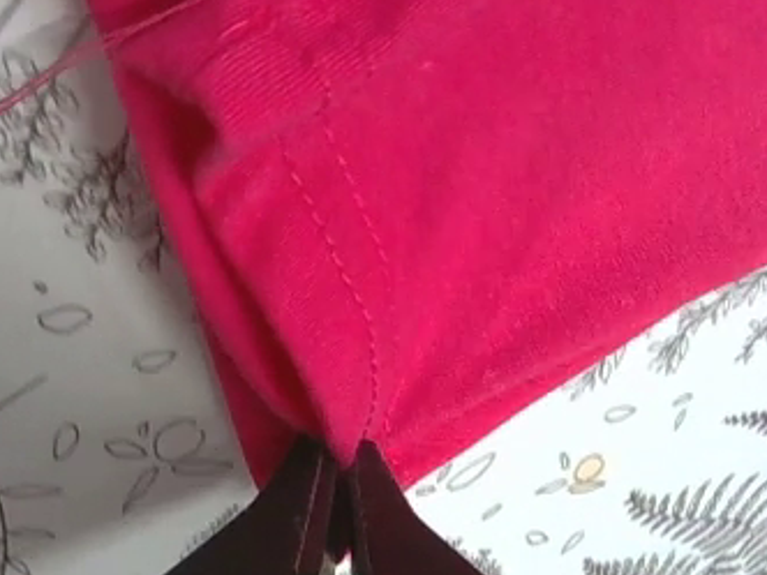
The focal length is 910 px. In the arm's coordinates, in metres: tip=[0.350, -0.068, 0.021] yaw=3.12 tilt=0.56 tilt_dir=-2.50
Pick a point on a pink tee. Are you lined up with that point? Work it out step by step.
Pink tee: pixel (548, 84)
Going straight down, the gripper lands at: (316, 429)
Error right in the picture ~ 0.037 m
Error up in the picture ~ 0.056 m
Picture right, in the arm's axes = (cos(yaw), sin(yaw)) = (cos(3.12), sin(3.12)) = (-1.000, 0.022)
Picture up, in the arm's axes = (-sin(yaw), cos(yaw)) = (-0.022, -1.000)
Move = error right * picture right + error up * picture up = 0.037 * (-1.000, 0.022) + 0.056 * (-0.022, -1.000) = (-0.038, -0.055) m
Goal = tip + move = (0.350, -0.068) + (-0.038, -0.055) = (0.312, -0.123) m
Length of the move = sqrt((-0.038)**2 + (-0.055)**2) = 0.067 m
Lined up (within 0.02 m)? 0.067 >= 0.02, so no
